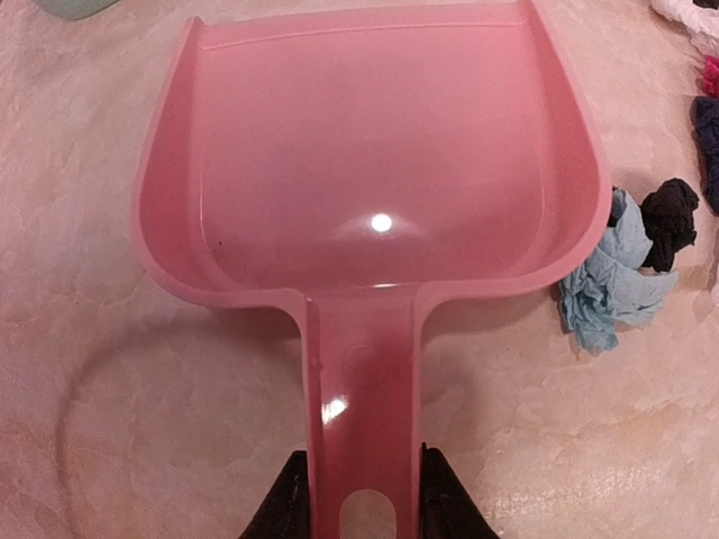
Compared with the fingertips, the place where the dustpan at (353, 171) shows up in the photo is higher.
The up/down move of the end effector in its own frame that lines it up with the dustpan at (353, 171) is 60mm up.
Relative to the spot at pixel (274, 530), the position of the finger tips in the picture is higher.
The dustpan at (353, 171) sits 90mm from the gripper's fingertips.
